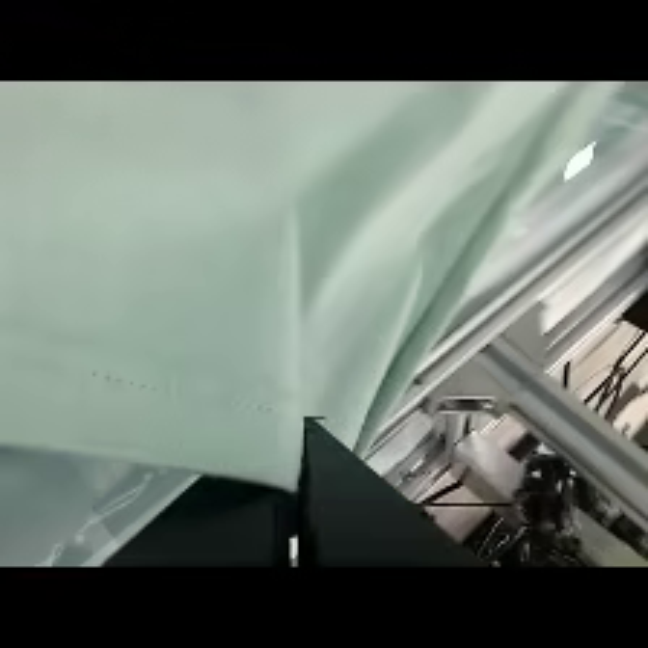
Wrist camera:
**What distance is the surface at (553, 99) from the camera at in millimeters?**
244 millimeters

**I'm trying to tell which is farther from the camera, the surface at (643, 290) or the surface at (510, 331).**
the surface at (643, 290)

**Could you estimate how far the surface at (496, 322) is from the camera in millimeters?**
342 millimeters

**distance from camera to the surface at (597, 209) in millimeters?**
359 millimeters

